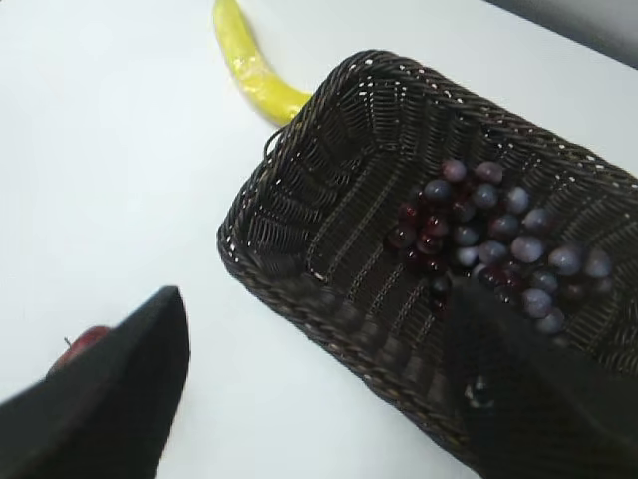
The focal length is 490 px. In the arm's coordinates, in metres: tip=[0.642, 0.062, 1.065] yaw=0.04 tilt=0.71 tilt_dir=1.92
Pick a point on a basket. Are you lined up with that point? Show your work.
Basket: at (300, 270)
Spot straight below the gripper: (397, 334)
Offset right in the picture ~ -0.076 m
Offset up in the picture ~ 0.052 m
Picture right, in the arm's axes = (cos(yaw), sin(yaw)) = (cos(0.04), sin(0.04)) = (0.999, 0.040)
Picture up, in the arm's axes = (-sin(yaw), cos(yaw)) = (-0.040, 0.999)
Move = offset right * picture right + offset up * picture up = -0.076 * (0.999, 0.040) + 0.052 * (-0.040, 0.999) = (-0.078, 0.049) m
Target = tip + move = (0.642, 0.062) + (-0.078, 0.049) = (0.564, 0.111) m
Length of the move = sqrt((-0.078)**2 + 0.049**2) = 0.092 m
Lined up (within 0.02 m)? 0.092 >= 0.02, so no
